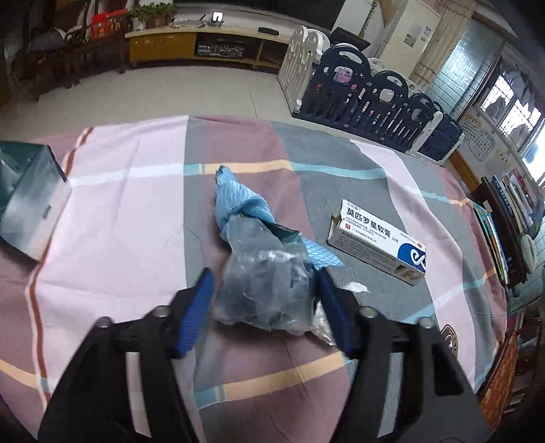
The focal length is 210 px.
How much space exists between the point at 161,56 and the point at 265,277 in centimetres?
205.0

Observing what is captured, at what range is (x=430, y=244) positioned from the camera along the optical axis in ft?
0.781

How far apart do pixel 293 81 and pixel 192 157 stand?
142.6cm

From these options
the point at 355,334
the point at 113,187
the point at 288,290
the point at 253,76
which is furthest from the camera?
the point at 253,76

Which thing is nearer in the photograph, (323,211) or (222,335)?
(222,335)

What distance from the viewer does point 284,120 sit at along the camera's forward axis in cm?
121.5

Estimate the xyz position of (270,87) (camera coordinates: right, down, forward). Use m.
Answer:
(0.057, -1.083, 1.474)

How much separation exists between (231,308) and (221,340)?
46 mm

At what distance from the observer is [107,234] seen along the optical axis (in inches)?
5.54

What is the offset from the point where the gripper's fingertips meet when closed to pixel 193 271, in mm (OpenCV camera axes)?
(-53, 4, 18)

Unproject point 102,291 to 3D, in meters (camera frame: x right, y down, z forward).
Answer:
(-0.123, 0.055, 0.117)

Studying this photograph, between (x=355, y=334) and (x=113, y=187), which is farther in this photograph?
(x=113, y=187)

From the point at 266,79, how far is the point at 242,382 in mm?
1973

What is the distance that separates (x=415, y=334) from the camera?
2.22 inches

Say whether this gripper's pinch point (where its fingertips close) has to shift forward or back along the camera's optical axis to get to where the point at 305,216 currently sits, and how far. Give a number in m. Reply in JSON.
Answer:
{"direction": "forward", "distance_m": 0.073}

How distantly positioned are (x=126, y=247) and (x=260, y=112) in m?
1.272

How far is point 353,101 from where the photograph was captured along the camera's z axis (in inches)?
44.00

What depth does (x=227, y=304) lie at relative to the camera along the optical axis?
4.05 inches

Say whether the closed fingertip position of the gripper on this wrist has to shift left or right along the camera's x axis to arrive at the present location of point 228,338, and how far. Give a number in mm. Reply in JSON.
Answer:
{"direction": "left", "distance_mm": 25}

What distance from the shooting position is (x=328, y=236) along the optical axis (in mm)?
198

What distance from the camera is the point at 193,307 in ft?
0.269

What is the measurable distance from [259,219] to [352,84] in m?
1.323

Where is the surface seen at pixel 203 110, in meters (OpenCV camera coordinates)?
(-0.361, -0.647, 1.093)

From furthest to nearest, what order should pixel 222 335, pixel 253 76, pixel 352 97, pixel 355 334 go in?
pixel 253 76
pixel 352 97
pixel 222 335
pixel 355 334

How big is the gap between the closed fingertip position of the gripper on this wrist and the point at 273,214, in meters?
0.075

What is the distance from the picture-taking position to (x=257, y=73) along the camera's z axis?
5.268 feet

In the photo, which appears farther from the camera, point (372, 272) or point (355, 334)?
point (372, 272)
